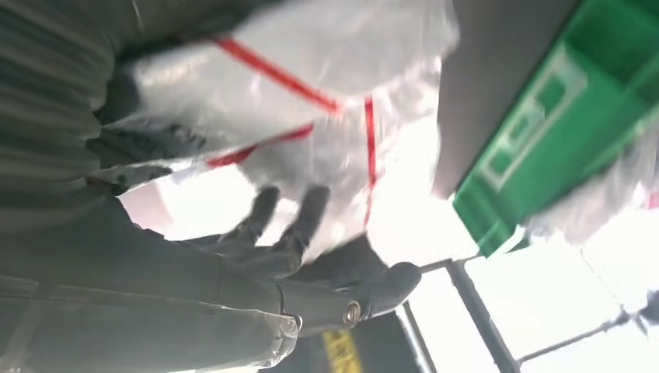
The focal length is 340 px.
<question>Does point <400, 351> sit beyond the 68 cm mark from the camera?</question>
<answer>Nope</answer>
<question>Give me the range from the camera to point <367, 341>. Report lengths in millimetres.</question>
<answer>280 mm from the camera.</answer>
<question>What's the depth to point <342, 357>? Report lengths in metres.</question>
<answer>Depth: 0.27 m.</answer>
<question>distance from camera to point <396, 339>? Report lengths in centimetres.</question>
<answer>28 cm, roughly.</answer>
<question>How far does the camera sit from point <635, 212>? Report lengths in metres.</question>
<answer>That's 0.27 m.</answer>
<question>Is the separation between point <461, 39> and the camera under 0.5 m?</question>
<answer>Yep</answer>
